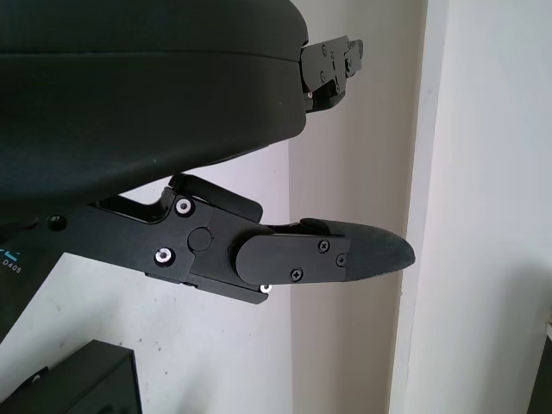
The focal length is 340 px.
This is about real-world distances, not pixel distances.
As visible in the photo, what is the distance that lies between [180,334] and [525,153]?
0.282 m

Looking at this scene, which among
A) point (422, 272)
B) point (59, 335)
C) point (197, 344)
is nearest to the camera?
point (59, 335)

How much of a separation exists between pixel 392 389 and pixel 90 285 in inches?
11.70

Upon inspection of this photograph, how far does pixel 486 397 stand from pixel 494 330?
0.075m

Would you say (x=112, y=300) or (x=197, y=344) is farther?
(x=197, y=344)

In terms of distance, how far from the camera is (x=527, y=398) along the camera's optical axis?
314mm

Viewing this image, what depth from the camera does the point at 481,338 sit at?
30.7 cm

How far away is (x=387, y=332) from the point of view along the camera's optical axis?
0.328m

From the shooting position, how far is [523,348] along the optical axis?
0.301 m

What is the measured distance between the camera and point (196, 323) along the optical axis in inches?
8.33

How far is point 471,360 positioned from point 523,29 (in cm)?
28.2

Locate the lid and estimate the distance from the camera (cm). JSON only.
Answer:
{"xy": [78, 385], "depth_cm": 11.8}

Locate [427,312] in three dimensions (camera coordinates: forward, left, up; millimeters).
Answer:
(310, -140, -101)

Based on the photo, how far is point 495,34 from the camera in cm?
24.2

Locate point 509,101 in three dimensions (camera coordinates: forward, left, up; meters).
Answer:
(0.252, -0.176, 0.077)

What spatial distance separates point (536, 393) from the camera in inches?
11.74

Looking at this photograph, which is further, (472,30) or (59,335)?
(472,30)

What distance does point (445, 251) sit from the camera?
0.955 ft
